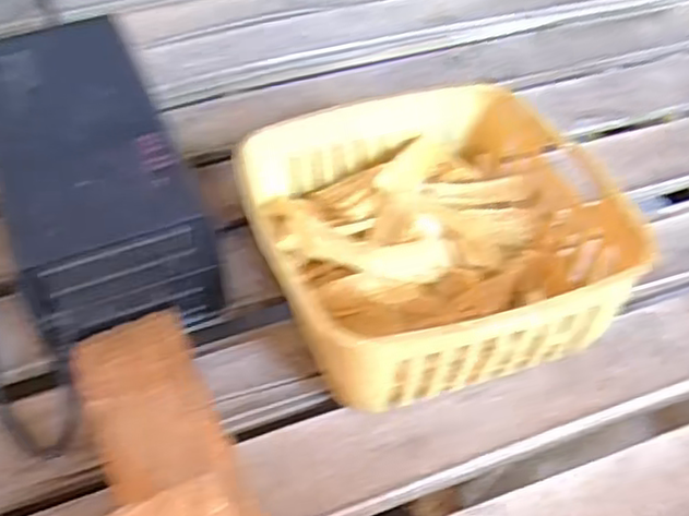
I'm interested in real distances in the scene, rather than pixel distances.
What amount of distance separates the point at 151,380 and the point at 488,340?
0.17 m

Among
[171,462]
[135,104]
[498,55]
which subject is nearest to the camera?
[171,462]

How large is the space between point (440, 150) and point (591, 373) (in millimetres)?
167

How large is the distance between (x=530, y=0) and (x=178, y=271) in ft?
1.46

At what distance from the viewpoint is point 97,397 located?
0.38 metres

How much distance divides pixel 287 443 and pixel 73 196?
171 mm

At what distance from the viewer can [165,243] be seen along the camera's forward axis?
0.39 metres

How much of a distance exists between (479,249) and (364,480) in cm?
14.3

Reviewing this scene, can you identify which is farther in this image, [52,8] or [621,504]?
[52,8]

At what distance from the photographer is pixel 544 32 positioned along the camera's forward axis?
66.9 centimetres

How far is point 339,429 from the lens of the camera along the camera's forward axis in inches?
15.84

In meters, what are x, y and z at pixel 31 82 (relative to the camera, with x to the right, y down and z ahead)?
(-0.190, -0.107, 0.458)

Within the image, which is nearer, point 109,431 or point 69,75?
point 109,431

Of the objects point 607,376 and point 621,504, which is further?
point 607,376

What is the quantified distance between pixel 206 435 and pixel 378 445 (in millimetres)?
88

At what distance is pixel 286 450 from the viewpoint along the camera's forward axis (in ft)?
1.31

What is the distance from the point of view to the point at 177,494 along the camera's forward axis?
0.819 ft

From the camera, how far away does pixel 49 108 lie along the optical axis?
0.44 m

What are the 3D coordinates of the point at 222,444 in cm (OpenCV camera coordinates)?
(-6.1, 9.3, 37.5)

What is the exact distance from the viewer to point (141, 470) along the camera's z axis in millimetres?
362

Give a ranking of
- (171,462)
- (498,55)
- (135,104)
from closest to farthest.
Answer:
(171,462), (135,104), (498,55)

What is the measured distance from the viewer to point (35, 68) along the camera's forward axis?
46.7cm

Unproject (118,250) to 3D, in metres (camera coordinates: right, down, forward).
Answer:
(-0.114, -0.004, 0.382)
